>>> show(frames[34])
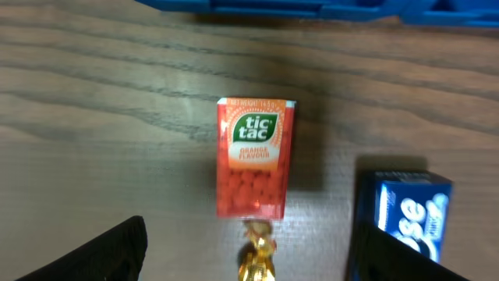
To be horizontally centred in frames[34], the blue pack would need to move left.
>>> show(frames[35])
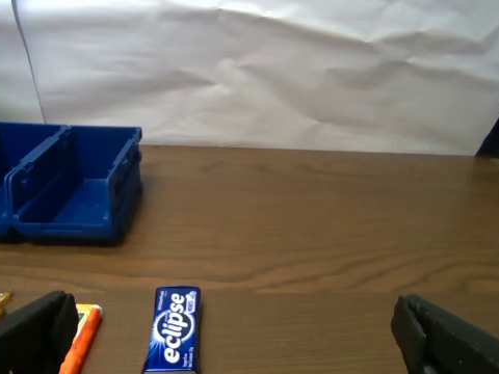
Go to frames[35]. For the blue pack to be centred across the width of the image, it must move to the right.
